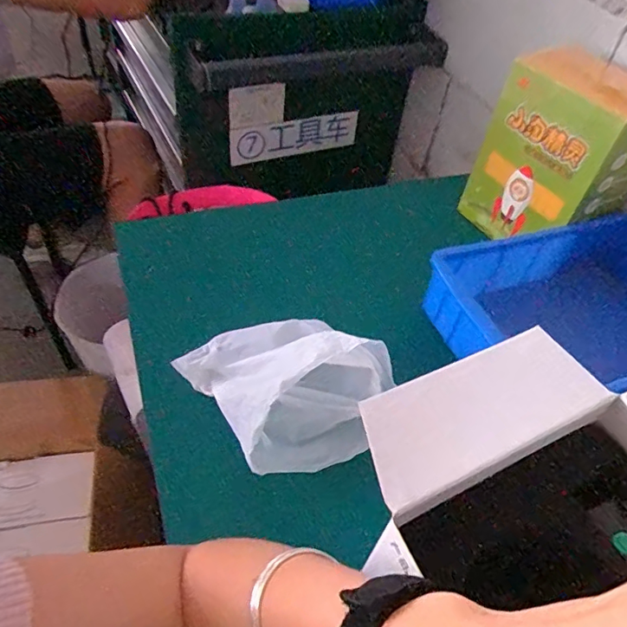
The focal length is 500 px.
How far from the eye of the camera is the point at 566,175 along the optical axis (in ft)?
1.847

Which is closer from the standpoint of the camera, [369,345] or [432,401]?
[432,401]

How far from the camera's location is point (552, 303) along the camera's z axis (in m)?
0.604

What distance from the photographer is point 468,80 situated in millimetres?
868

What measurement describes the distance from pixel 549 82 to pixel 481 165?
12.9cm

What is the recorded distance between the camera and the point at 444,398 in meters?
0.364

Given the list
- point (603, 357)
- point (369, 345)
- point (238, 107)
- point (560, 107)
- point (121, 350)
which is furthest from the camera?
point (121, 350)

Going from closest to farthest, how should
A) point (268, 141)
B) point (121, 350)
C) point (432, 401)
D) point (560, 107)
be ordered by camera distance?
point (432, 401) → point (560, 107) → point (268, 141) → point (121, 350)

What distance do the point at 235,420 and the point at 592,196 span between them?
459 millimetres

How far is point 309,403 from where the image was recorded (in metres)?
0.456

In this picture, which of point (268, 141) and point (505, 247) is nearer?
point (505, 247)

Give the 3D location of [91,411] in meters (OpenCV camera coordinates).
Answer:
(-0.465, 0.206, 1.058)

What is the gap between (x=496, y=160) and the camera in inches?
24.81

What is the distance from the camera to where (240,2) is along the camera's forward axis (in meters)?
1.005

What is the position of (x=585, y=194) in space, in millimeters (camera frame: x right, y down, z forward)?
(300, -131, 556)

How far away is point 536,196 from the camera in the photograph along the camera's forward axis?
60.4cm

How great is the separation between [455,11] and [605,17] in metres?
0.324

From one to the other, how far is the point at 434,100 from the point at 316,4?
276mm

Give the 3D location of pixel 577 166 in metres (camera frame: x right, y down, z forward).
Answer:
(0.286, -0.159, 0.547)

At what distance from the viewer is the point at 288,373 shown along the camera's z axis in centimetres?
39.8

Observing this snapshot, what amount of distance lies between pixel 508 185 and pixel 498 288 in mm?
142

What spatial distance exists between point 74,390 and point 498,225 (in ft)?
2.954

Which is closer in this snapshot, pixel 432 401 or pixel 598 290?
pixel 432 401
